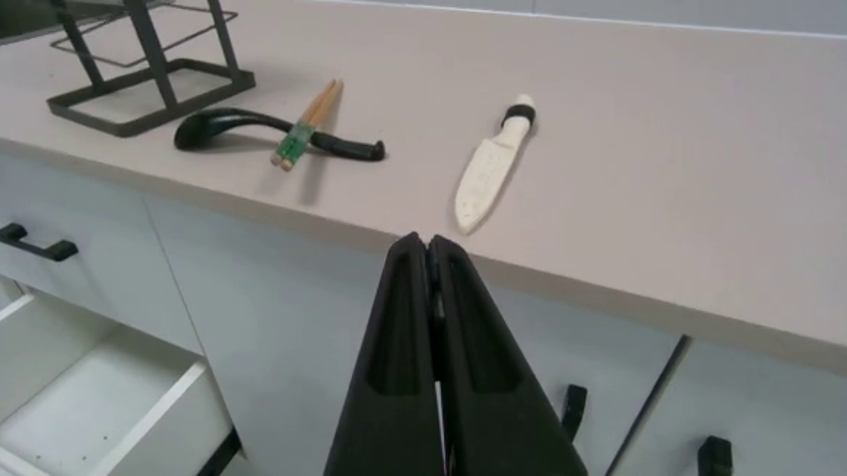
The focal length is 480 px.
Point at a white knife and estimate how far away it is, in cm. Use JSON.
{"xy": [492, 165], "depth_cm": 32.7}
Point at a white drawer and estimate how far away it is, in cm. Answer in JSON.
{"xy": [60, 402], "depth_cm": 67.7}
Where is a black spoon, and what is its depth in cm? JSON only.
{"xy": [197, 132], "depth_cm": 35.6}
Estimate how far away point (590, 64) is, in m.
0.531
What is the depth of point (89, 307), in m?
0.566
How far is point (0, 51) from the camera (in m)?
0.607
